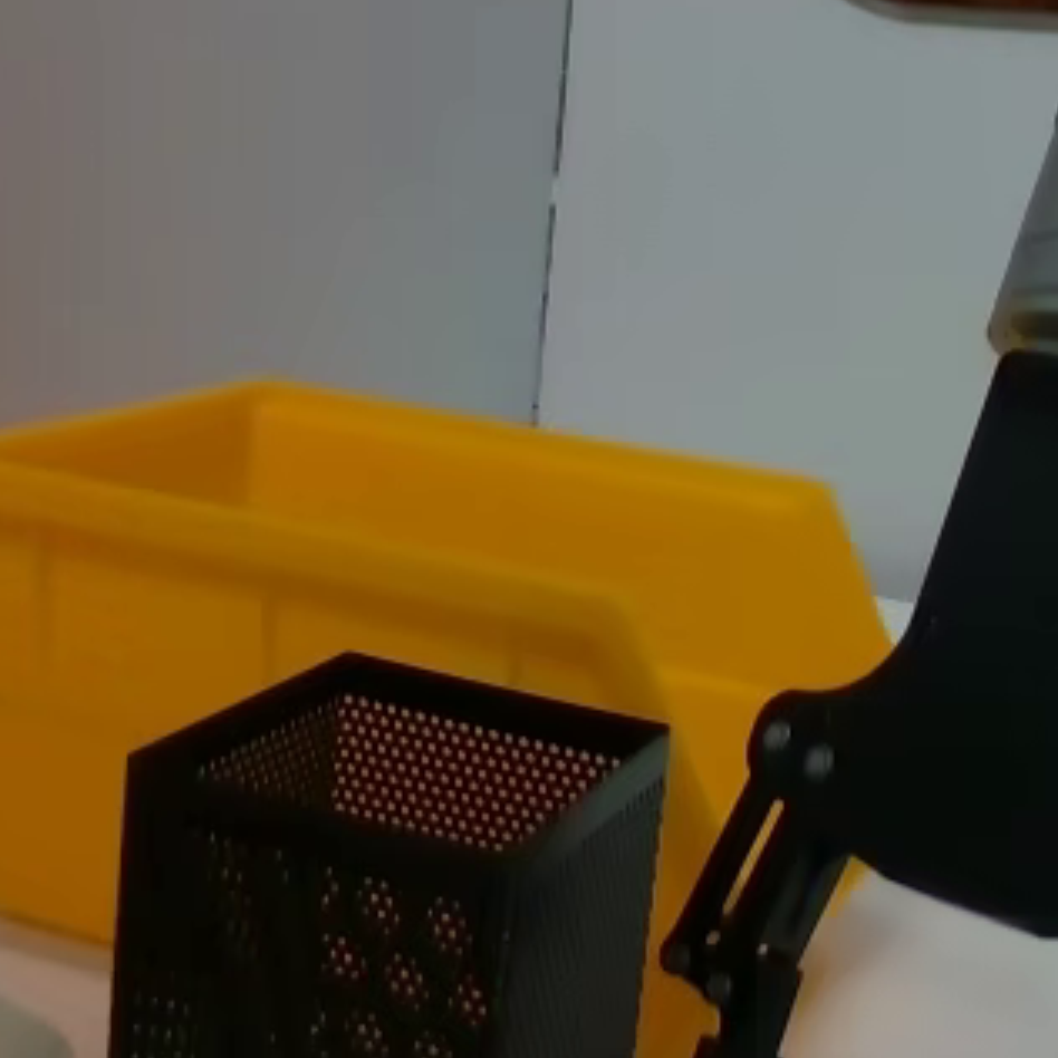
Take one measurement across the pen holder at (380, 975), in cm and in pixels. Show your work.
Actual span ≈ 9.5 cm
Edges: (116, 937), (641, 975)
Apparent span = √((641 − 116)² + (975 − 937)²) = 526 px
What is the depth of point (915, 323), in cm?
89.9
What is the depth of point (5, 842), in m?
0.504
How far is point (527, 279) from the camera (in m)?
0.919
